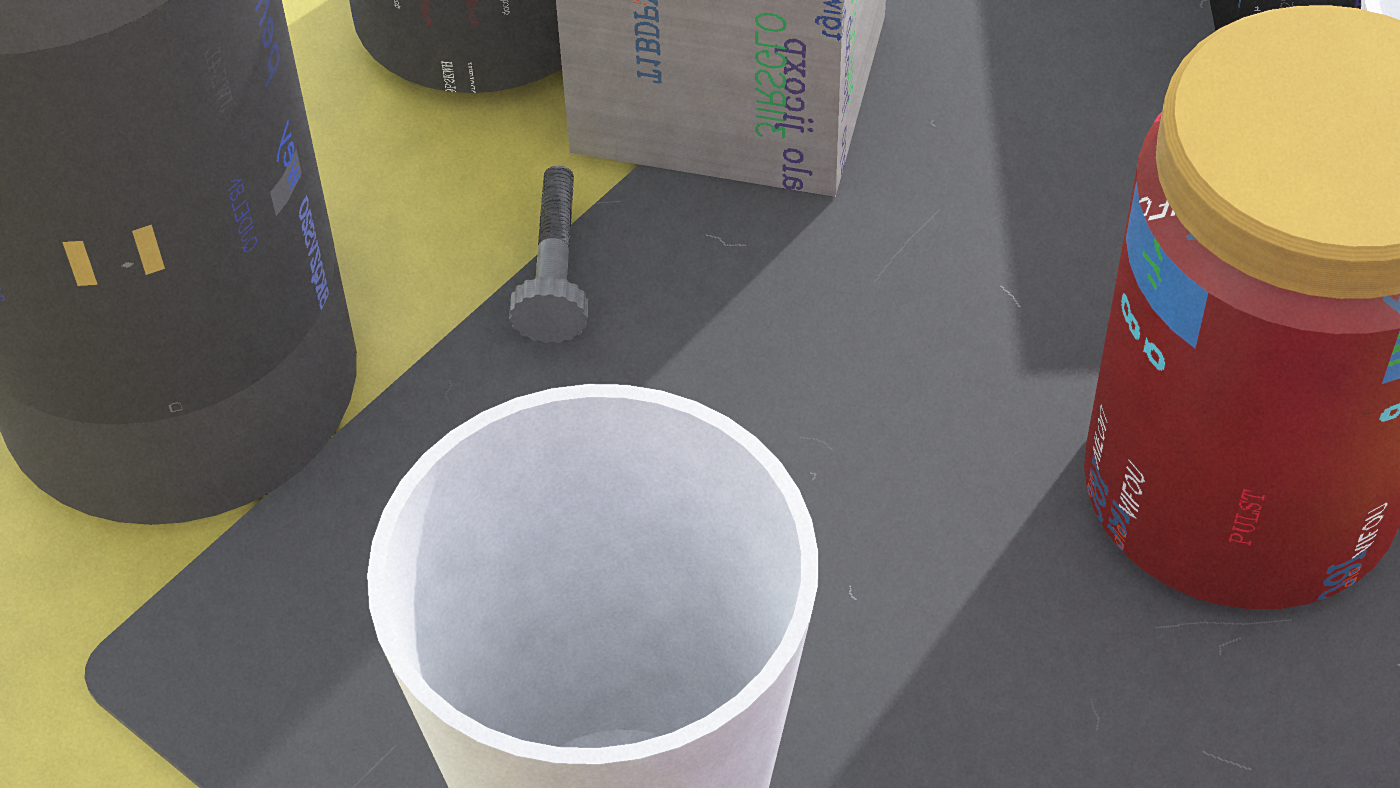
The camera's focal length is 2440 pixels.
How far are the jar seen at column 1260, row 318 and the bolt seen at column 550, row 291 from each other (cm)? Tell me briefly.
Somewhere around 18.7 cm.
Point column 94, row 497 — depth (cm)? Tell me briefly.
56.8 cm or so.
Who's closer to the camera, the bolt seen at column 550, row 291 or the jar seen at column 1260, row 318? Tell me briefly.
It looks like the jar is nearer.
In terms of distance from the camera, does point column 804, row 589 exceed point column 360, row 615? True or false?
false
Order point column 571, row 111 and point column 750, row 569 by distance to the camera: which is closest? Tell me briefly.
Point column 750, row 569 is closer to the camera.
